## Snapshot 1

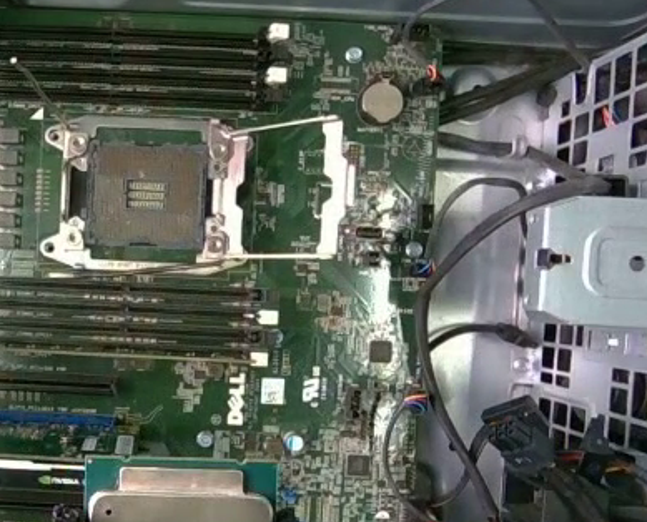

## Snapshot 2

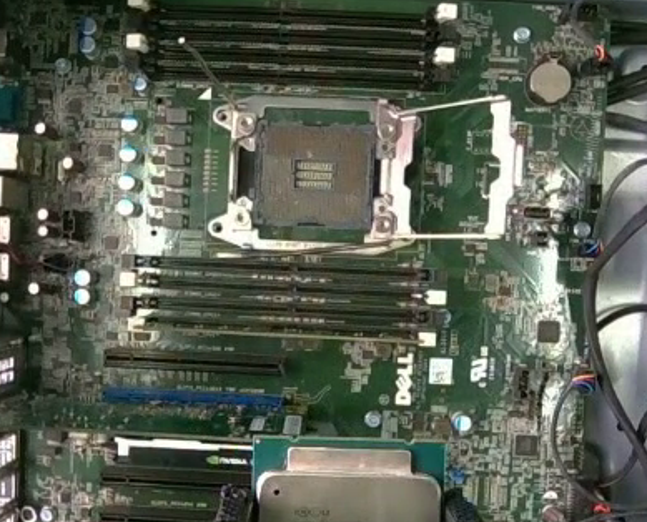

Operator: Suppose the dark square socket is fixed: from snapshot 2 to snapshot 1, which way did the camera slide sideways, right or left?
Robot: Right.
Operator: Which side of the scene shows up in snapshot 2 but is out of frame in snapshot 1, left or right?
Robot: Left.
